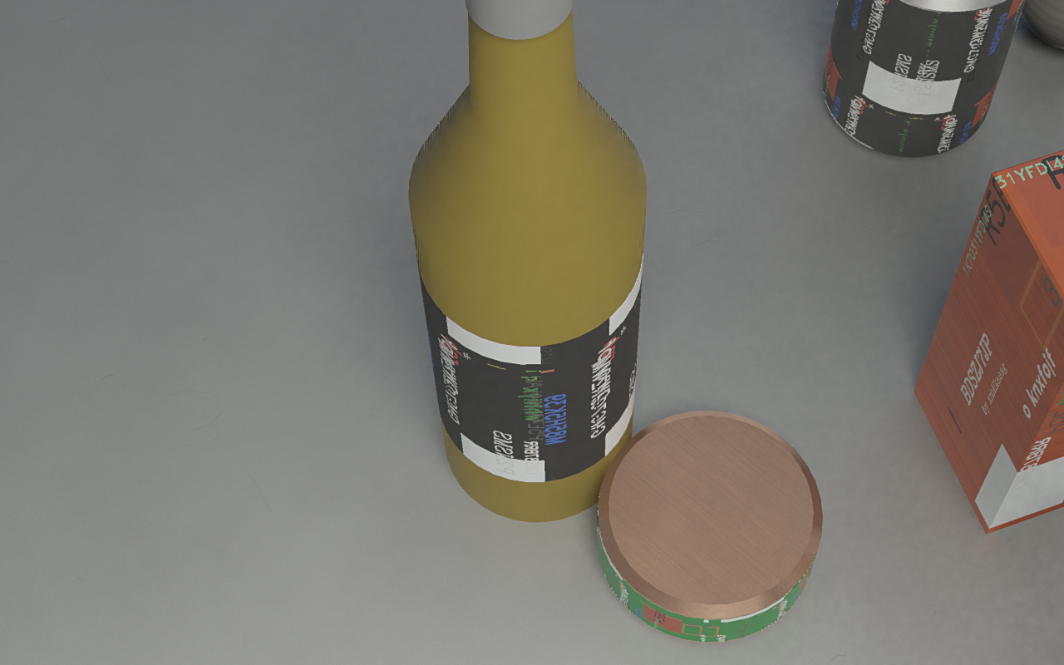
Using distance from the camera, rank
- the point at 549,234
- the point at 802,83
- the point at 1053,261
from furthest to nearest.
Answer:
the point at 802,83 → the point at 1053,261 → the point at 549,234

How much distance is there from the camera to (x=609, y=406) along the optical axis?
26.80 inches

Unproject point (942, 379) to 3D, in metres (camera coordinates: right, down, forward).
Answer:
(0.159, 0.018, 0.734)

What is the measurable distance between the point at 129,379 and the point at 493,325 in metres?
0.234

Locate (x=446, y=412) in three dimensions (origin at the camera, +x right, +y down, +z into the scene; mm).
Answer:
(-32, 30, 703)

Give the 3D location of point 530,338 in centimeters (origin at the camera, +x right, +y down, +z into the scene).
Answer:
(0.0, 0.2, 61.1)

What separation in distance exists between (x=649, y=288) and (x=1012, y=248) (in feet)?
0.660

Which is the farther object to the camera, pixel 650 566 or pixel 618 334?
pixel 650 566

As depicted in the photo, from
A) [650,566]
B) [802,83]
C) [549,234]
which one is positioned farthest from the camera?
[802,83]

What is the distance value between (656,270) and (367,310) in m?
0.123

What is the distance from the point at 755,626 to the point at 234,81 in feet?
1.122

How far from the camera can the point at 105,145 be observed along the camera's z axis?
2.744 feet

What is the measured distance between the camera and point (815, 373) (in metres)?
0.776

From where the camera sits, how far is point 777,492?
0.714 metres

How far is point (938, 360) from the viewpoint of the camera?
0.731 metres

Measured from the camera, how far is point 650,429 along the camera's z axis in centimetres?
72.9

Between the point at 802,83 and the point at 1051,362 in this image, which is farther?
the point at 802,83

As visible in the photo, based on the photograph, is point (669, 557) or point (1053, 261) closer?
point (1053, 261)

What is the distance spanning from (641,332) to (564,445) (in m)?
0.113

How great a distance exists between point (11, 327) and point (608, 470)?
0.264 metres

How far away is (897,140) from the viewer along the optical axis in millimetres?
810

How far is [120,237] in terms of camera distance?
814mm

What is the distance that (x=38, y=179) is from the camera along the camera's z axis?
2.719 feet
